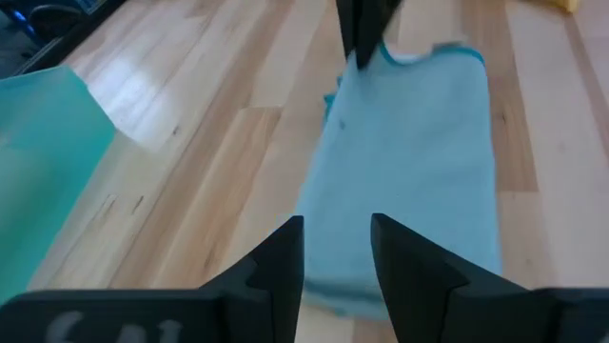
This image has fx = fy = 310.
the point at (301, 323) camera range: 6.3 in.
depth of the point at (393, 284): 3.3 in.
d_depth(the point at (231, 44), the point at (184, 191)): 4.7 in.
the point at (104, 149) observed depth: 11.6 in.
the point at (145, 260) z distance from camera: 8.2 in.
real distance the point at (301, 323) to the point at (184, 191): 5.4 in.
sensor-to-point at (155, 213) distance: 9.1 in.
